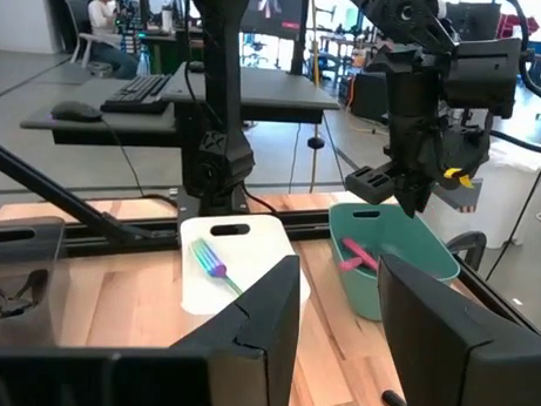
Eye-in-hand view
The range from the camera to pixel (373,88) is 178.3 inches.
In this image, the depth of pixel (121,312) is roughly 19.4 inches.
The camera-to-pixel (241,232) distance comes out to 22.5 inches.
